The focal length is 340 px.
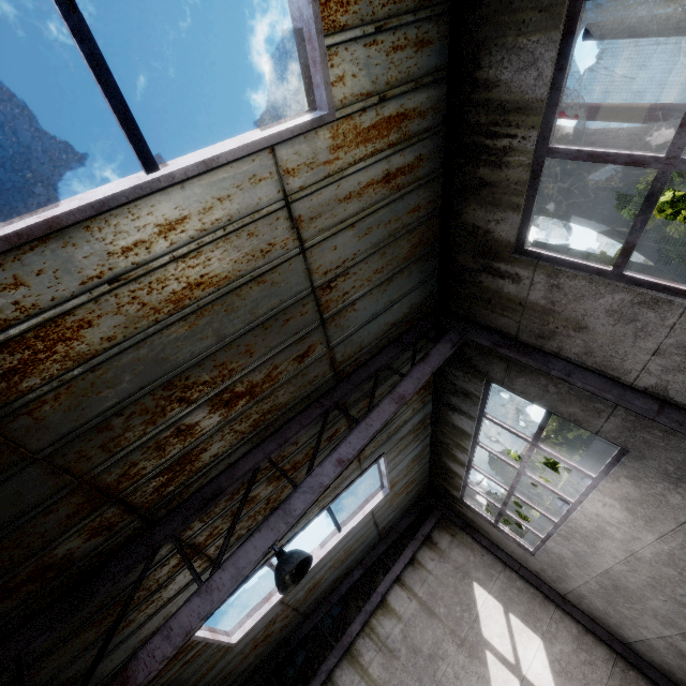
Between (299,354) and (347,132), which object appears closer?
(347,132)

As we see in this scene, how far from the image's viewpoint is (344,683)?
27.6 ft

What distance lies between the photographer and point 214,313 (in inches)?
122

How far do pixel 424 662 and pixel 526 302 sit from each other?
30.6 ft

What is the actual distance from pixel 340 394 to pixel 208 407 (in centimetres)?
178

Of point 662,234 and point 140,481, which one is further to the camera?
point 662,234

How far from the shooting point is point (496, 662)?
825cm

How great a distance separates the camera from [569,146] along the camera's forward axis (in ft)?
10.6

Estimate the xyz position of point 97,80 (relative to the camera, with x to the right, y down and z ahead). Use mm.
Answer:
(-1412, -1504, 1969)

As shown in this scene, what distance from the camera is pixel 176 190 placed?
95.7 inches

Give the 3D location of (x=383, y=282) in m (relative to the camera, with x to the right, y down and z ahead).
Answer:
(0.52, -0.78, 4.43)

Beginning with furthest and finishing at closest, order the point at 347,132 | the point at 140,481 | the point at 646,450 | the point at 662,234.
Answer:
the point at 662,234
the point at 646,450
the point at 140,481
the point at 347,132

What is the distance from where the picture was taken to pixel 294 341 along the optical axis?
3.91 m

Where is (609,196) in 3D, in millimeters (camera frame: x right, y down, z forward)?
(60766, -33379, 78250)

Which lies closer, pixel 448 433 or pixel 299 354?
pixel 299 354

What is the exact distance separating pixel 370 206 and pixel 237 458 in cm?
335

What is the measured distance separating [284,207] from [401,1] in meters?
1.90

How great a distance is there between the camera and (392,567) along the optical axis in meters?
9.80

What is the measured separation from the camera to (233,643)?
6812 mm

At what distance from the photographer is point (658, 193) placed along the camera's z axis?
2951mm

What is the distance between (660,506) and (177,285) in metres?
6.80

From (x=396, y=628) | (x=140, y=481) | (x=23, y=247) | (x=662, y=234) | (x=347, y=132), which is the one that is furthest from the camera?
(x=662, y=234)

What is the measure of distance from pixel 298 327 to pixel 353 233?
119cm
